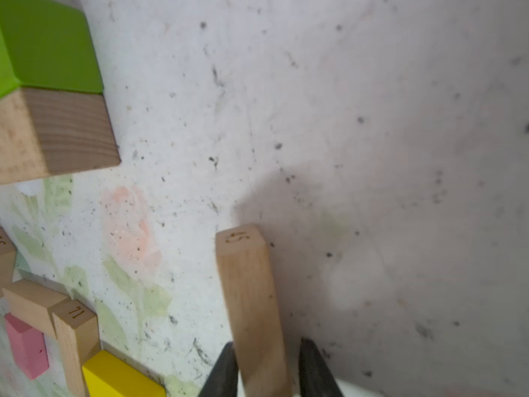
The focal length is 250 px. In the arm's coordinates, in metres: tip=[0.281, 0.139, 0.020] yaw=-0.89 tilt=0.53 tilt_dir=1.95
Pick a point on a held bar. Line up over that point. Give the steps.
Held bar: pixel (247, 285)
Where the gripper would land: (266, 354)
Offset right in the picture ~ -0.001 m
Offset up in the picture ~ 0.034 m
Picture right, in the arm's axes = (cos(yaw), sin(yaw)) = (cos(-0.89), sin(-0.89)) = (0.629, -0.777)
Picture up, in the arm's axes = (-sin(yaw), cos(yaw)) = (0.777, 0.629)
Move = offset right * picture right + offset up * picture up = -0.001 * (0.629, -0.777) + 0.034 * (0.777, 0.629) = (0.026, 0.022) m
New position = tip + move = (0.281, 0.139) + (0.026, 0.022) = (0.307, 0.161) m
Length of the move = sqrt(0.026**2 + 0.022**2) = 0.034 m
Lined up already (within 0.02 m)? 0.034 >= 0.02, so no
